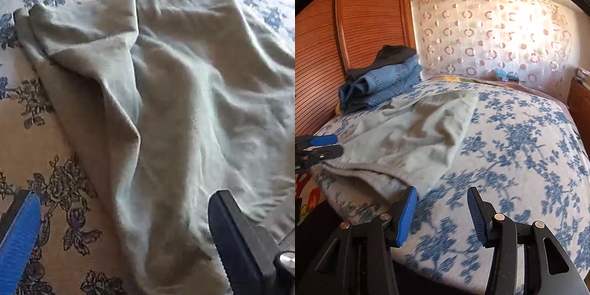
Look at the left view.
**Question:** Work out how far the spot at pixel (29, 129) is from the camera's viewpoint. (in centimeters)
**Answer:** About 17.0 centimeters

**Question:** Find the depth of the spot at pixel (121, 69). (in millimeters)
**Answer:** About 168 millimeters

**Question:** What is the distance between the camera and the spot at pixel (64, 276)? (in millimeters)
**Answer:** About 124 millimeters

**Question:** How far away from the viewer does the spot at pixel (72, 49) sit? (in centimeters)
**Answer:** About 18.2 centimeters

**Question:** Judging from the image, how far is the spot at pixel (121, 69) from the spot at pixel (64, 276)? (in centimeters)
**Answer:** About 10.7 centimeters

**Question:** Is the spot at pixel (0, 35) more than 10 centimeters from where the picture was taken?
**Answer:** Yes

